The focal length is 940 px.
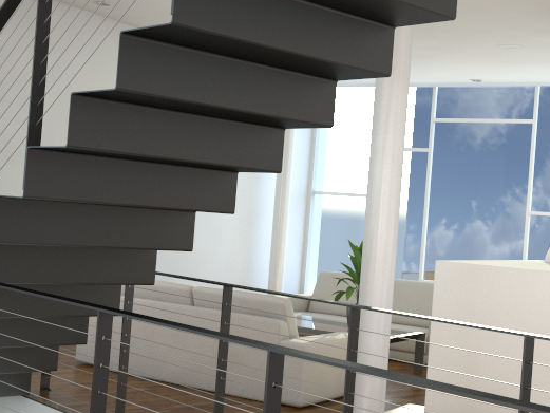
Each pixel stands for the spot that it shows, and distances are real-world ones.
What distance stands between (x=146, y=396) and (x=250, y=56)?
2532 millimetres

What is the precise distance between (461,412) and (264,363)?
108 cm

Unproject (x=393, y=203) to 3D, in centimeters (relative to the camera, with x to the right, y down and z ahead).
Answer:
(51, -1, 403)

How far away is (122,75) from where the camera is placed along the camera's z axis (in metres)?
2.70

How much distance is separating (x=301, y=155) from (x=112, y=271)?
6.09 m

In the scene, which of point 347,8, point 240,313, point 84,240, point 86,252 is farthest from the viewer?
point 240,313

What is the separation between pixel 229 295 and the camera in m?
3.81

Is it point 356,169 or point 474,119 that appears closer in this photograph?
point 474,119

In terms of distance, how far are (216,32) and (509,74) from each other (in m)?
6.16

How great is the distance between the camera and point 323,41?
2911 millimetres

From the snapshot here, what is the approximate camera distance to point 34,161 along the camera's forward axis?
10.0 feet

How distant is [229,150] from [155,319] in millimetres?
1033

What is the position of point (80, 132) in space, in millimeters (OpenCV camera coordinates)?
(-604, -230, 2890)

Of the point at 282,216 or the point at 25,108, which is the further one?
the point at 282,216

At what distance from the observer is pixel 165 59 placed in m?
2.80

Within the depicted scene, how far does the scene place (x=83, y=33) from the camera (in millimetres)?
6870

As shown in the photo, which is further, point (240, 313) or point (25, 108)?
point (25, 108)

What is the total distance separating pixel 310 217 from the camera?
32.8ft

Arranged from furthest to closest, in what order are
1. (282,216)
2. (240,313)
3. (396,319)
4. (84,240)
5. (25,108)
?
(282,216)
(396,319)
(25,108)
(240,313)
(84,240)

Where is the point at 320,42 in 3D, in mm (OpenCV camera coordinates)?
(140, -506, 2900)

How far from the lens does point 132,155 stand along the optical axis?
3052 millimetres

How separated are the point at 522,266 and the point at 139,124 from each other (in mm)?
2409

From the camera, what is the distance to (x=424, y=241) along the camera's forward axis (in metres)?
9.35
